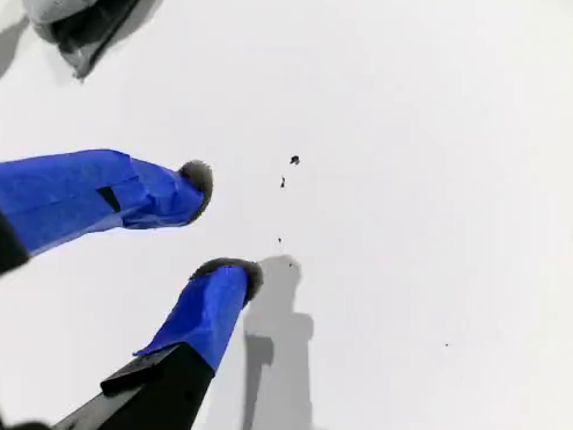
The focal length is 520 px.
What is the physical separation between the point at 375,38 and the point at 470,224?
75 mm

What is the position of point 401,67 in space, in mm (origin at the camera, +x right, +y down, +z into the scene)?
(36, -46, 166)

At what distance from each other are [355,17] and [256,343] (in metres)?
0.116

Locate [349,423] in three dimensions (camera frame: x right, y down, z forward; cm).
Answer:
(1.6, 5.5, 13.7)

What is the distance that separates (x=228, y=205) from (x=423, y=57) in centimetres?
8.3

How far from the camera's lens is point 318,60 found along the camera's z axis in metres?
0.188

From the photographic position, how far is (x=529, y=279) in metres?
0.124

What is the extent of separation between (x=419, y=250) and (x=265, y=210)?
59 millimetres

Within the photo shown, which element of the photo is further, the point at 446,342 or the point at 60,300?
the point at 60,300

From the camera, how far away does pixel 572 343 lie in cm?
11.5

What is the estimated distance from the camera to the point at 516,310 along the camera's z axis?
124mm

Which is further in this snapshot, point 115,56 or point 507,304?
point 115,56

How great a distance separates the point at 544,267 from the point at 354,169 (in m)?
0.062

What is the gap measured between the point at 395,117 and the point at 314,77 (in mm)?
40

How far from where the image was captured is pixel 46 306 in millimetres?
237

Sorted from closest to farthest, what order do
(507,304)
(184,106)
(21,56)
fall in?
(507,304) → (184,106) → (21,56)

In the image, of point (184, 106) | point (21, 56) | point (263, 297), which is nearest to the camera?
point (263, 297)

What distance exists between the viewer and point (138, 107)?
245mm

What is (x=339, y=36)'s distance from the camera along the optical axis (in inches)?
7.30

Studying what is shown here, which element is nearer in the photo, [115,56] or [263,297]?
[263,297]

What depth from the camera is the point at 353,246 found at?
15.4cm

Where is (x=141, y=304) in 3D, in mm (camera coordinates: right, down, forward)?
(-55, 34, 199)

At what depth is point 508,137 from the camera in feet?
0.455
